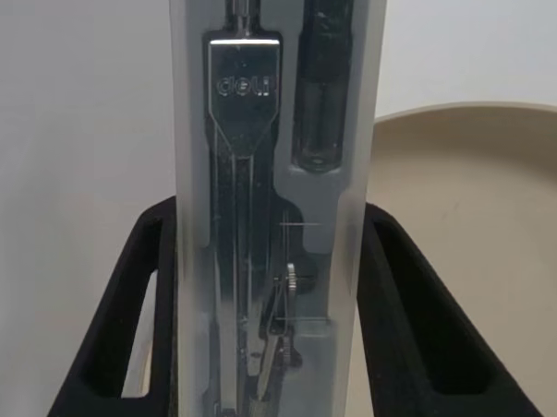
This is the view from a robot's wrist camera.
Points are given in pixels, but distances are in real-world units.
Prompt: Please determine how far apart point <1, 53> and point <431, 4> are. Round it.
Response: 11 inches.

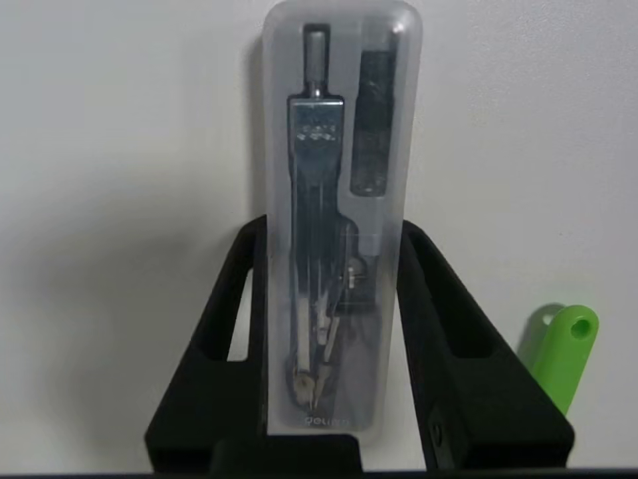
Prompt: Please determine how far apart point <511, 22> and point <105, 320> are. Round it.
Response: 6 inches.

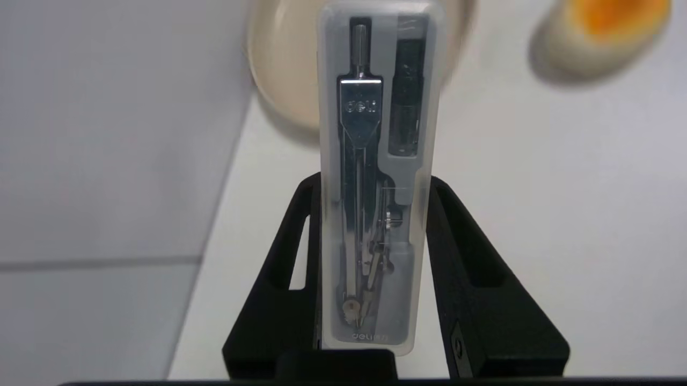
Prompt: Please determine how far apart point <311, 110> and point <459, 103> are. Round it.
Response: 5 inches.

